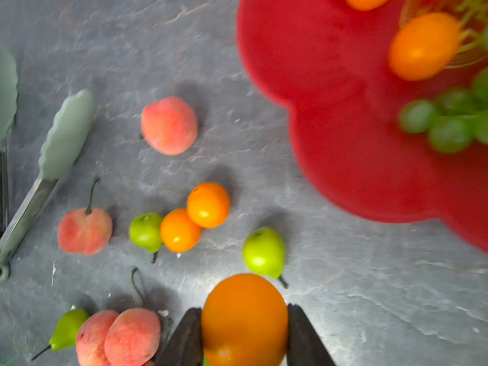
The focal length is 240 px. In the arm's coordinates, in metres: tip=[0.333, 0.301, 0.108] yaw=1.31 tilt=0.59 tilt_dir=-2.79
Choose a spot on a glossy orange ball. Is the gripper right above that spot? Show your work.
Glossy orange ball: at (245, 328)
Spot straight below the gripper: (240, 319)
Error right in the picture ≈ 0.007 m
Error up in the picture ≈ 0.007 m, after correcting for the viewing angle (in raw pixels, the point is below the landing spot)
Picture right, in the arm's axes = (cos(yaw), sin(yaw)) = (cos(1.31), sin(1.31)) = (0.258, 0.966)
Picture up, in the arm's axes = (-sin(yaw), cos(yaw)) = (-0.966, 0.258)
Move = error right · picture right + error up · picture up = 0.007 · (0.258, 0.966) + 0.007 · (-0.966, 0.258) = (-0.005, 0.009) m
Target = tip + move = (0.333, 0.301) + (-0.005, 0.009) = (0.328, 0.310) m
Distance to move = √((-0.005)² + 0.009²) = 0.010 m
Lined up (within 0.02 m)? 0.010 < 0.02, so yes
